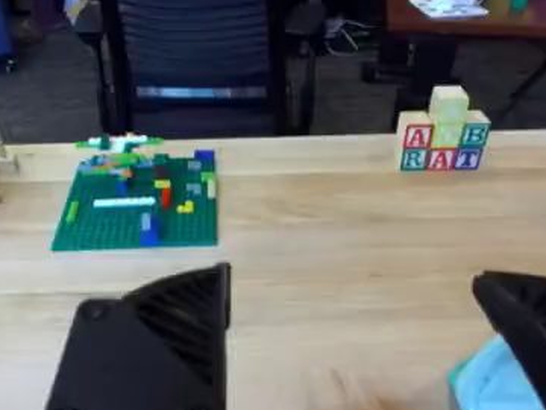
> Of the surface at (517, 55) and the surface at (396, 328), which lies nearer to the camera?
the surface at (396, 328)
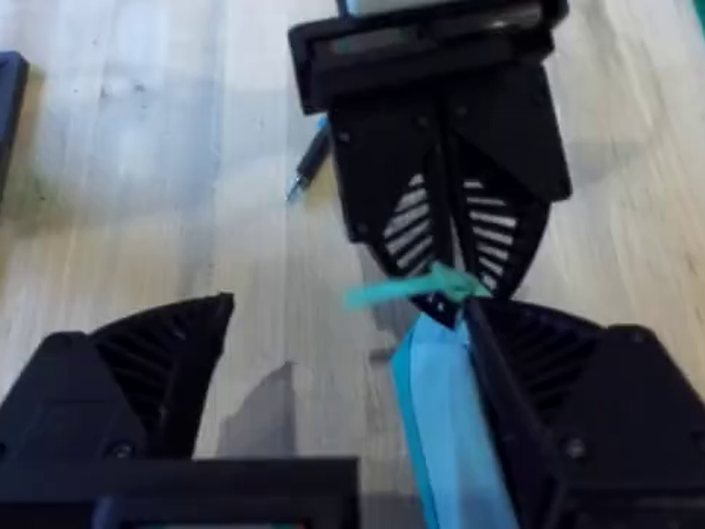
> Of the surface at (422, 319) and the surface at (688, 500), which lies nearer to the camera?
the surface at (688, 500)
